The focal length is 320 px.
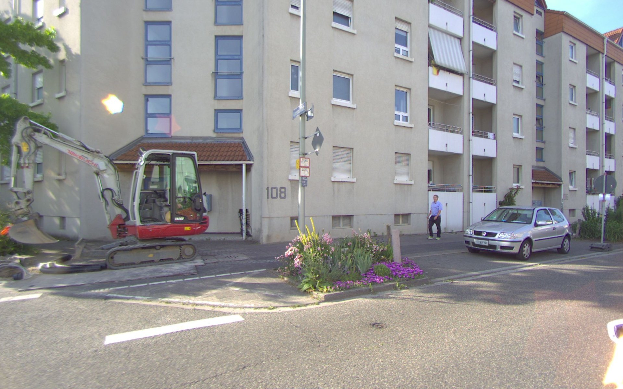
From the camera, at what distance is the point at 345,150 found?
12358 millimetres

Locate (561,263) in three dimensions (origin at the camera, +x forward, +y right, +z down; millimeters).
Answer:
(7870, 6105, 1567)

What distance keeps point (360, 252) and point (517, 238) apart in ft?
14.9

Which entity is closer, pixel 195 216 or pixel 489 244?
pixel 195 216

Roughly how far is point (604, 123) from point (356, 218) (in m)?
24.7

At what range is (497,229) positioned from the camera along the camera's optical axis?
8.57 m

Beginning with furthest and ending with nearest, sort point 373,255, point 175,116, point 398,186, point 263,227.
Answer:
point 398,186, point 175,116, point 263,227, point 373,255

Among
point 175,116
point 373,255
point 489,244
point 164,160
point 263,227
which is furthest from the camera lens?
point 175,116

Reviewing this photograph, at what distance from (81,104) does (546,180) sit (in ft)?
80.6

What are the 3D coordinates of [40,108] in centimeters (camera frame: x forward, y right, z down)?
(1176, -1006, -314)

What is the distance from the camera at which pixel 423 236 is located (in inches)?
495

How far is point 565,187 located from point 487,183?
8.58 meters

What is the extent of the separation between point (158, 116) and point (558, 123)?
77.3 ft

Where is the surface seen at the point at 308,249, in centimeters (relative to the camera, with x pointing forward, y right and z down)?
(576, -9, 91)

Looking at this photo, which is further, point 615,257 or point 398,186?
point 398,186

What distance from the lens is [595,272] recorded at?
22.3 feet

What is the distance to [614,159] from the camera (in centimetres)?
2553

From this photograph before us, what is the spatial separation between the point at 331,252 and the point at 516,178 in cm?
1672

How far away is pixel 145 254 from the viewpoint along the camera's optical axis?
23.0 feet

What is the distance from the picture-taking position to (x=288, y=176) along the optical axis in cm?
1092

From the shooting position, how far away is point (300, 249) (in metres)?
6.20

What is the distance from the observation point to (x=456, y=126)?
51.9ft
